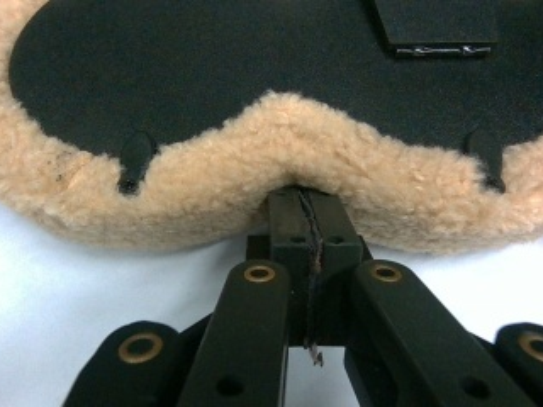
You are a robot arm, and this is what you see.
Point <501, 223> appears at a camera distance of 3.2in.
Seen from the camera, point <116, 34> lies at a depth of 4.3in.
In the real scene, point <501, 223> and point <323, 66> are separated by 2.5in, point to point.
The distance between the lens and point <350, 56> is 4.4in.
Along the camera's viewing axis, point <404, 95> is 4.0in out.
